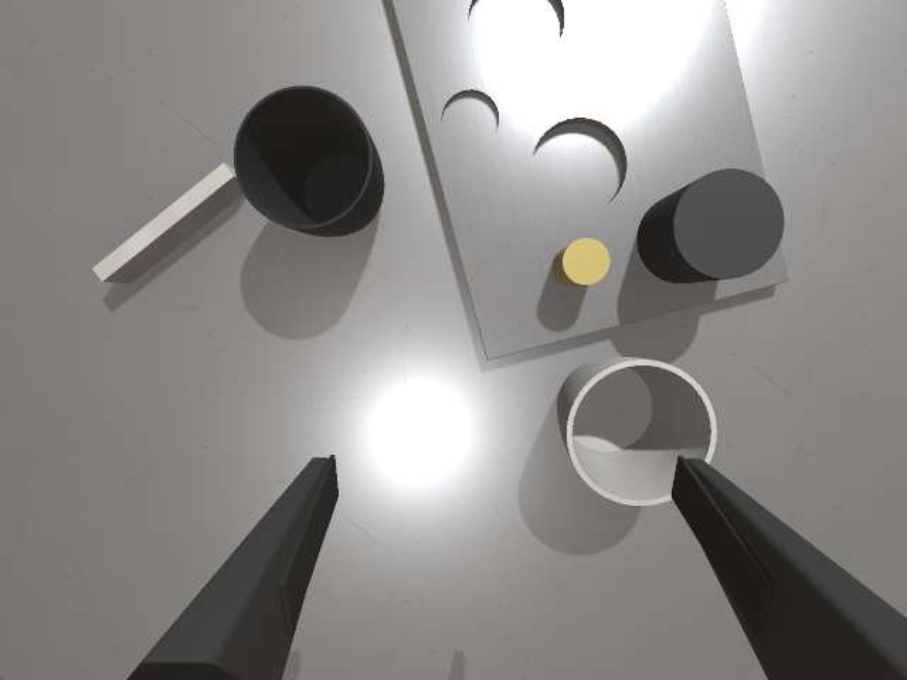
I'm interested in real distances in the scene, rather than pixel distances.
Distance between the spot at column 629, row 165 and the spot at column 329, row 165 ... 6.0 inches
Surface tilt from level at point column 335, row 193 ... 0 degrees
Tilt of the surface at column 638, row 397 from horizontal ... 0 degrees
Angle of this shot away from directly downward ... 4 degrees
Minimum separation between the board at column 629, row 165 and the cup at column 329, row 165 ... 1.1 inches
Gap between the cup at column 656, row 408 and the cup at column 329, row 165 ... 4.7 inches
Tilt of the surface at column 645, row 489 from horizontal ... 87 degrees
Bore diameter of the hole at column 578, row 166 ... 1.9 inches
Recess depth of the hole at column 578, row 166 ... 0.3 inches
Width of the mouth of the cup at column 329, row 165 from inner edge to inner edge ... 2.1 inches
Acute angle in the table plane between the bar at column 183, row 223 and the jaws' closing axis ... 37 degrees
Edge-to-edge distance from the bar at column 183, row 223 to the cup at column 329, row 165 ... 0.9 inches
